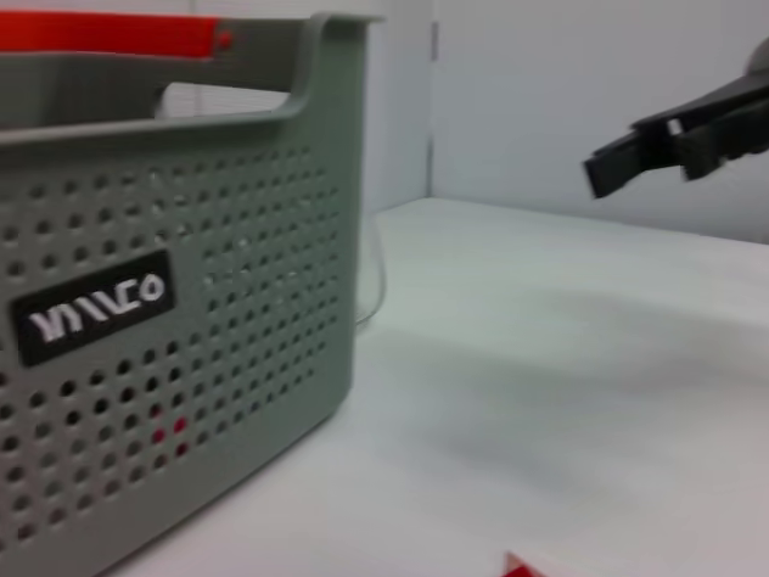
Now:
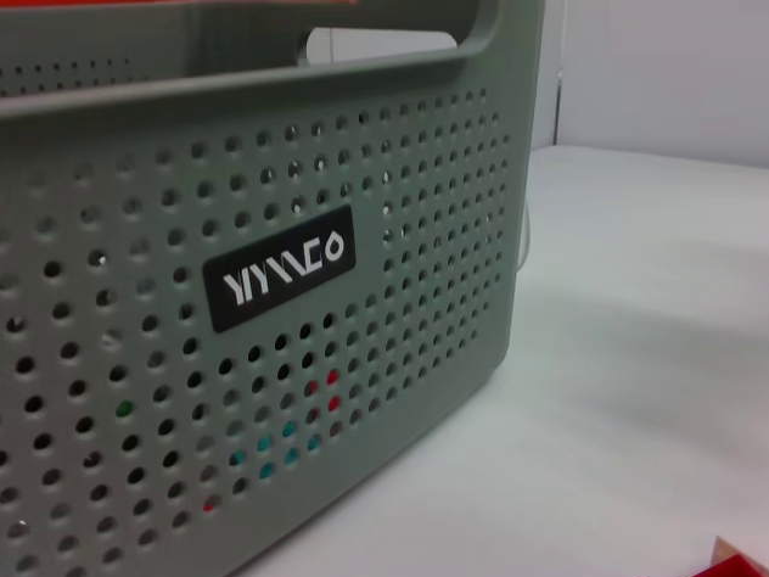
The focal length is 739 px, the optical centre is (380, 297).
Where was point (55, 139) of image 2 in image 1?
out of view
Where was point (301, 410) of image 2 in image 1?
[121, 443]
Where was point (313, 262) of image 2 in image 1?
[129, 301]
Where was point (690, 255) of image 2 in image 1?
[533, 298]
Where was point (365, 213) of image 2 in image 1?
[184, 257]
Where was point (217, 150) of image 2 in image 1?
[21, 197]
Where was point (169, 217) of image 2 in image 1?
out of view
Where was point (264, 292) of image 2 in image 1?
[76, 330]
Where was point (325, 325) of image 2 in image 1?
[145, 361]
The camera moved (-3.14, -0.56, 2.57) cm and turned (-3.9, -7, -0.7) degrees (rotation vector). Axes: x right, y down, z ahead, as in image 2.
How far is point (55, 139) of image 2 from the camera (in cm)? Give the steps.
Match in image 1: out of view, so can't triangulate
Depth by eye ~ 15.7 cm
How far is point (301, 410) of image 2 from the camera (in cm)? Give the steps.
Match in image 1: (121, 443)
Lens distortion: small
With the camera's turn undone = (121, 443) rotated by (3.9, 7, 0.7) degrees = (220, 385)
Parallax in x = 220 - 301 = -81 px
Pixels from centre = 220 - 380 = -160 px
Depth = (focal length * move right - pixels from centre * move ahead) / parallax = (739 * (-3.14) - (-160) * 2.57) / (-81) = (-2320.46 - (-411.2)) / (-81) = -1909.26 / (-81) = 23.6 cm
